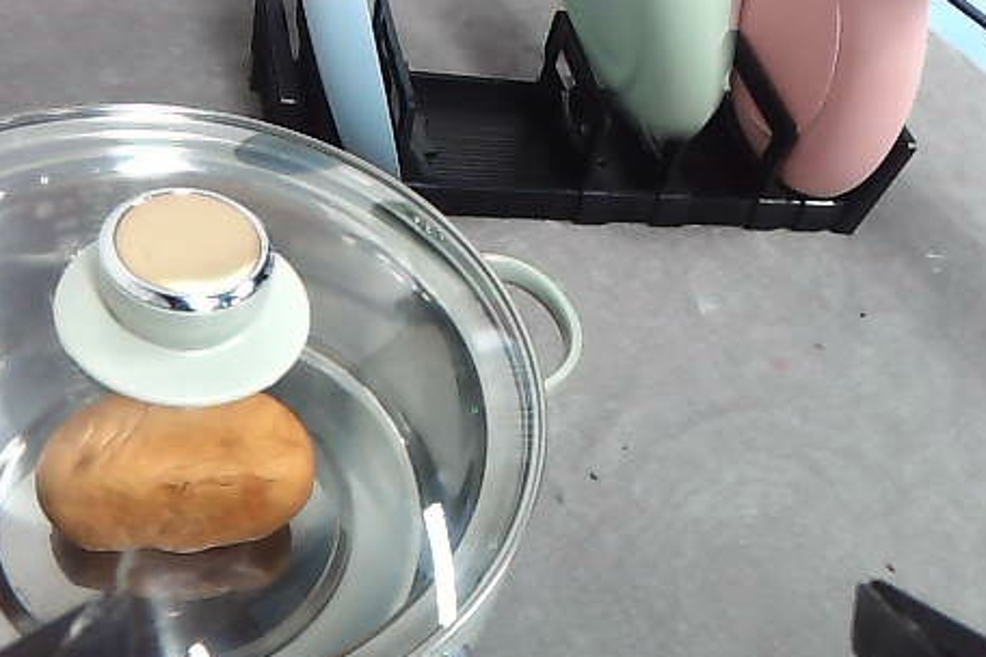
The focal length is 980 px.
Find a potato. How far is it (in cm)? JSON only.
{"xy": [137, 474], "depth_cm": 33.4}
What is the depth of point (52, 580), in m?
0.365
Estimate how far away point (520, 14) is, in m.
0.755
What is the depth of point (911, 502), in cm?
55.2
